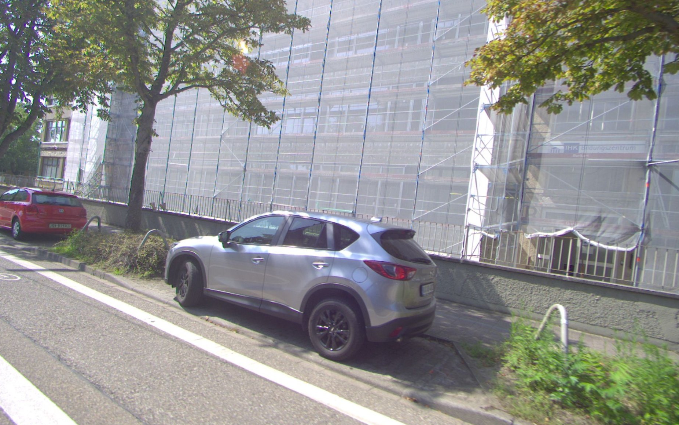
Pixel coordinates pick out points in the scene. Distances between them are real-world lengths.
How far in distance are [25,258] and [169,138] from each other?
2128 cm

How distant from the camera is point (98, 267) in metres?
7.17

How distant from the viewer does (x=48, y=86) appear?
13.4 m

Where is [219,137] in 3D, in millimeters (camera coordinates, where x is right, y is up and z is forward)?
(-7975, 4812, 24176)

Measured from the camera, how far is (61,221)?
1025 centimetres

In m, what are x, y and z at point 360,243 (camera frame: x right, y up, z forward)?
(0.26, -0.36, 4.34)

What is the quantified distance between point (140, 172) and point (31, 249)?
3.26 m

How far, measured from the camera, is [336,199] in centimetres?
2070

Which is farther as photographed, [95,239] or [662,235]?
[662,235]

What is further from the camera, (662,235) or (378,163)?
(378,163)

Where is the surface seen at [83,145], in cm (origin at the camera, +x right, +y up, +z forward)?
(-2429, 609, 3426)

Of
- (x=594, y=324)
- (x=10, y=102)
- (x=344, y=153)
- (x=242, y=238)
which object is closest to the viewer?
(x=242, y=238)

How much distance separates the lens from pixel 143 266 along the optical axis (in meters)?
7.23

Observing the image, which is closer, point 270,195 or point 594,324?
point 594,324

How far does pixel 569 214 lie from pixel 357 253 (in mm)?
10787

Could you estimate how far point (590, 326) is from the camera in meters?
6.84

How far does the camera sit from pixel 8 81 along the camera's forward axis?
12.6 metres

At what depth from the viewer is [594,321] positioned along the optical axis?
681 cm

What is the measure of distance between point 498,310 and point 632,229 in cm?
564

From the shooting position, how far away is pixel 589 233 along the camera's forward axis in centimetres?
1177

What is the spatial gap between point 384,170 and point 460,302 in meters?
10.3

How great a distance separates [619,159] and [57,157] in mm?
50798

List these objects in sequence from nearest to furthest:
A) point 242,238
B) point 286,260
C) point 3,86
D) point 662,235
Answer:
point 286,260 → point 242,238 → point 662,235 → point 3,86
